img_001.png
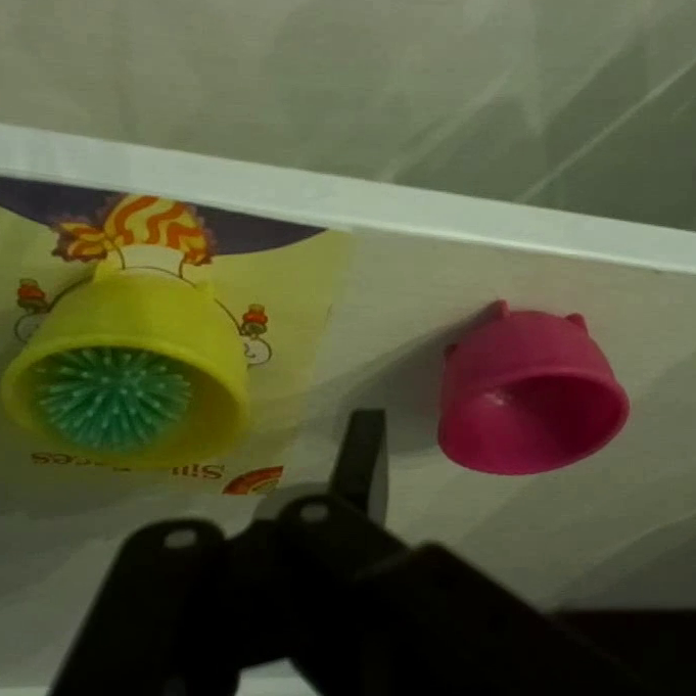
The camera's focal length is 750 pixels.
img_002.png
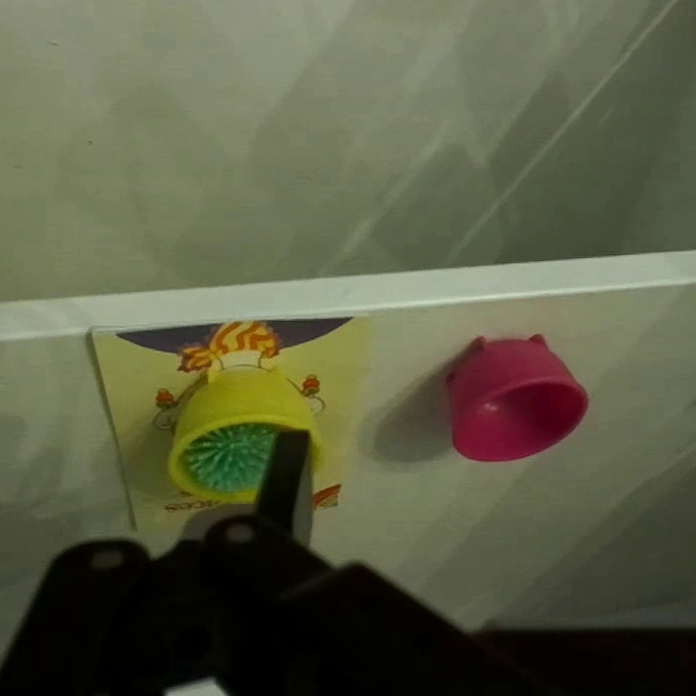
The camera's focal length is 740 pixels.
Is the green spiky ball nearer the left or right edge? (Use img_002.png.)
left
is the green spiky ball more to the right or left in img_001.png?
left
